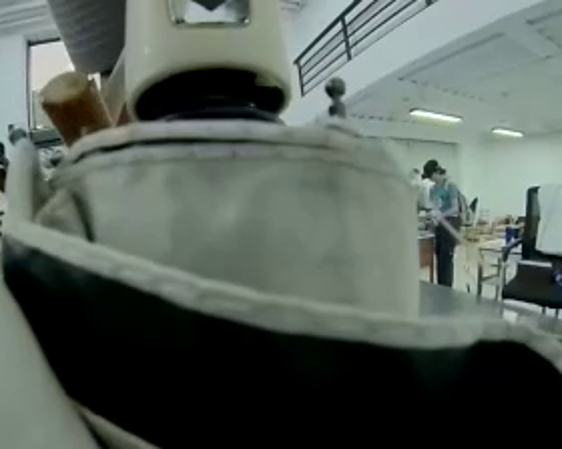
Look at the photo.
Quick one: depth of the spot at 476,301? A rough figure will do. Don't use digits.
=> Two hundred forty-one centimetres
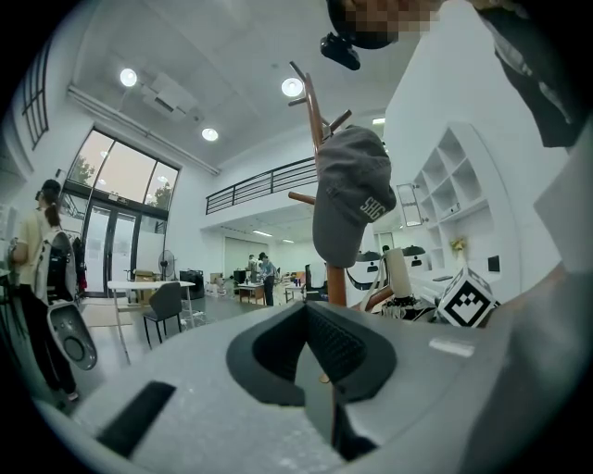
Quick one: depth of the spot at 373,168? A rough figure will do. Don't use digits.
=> Sixteen centimetres
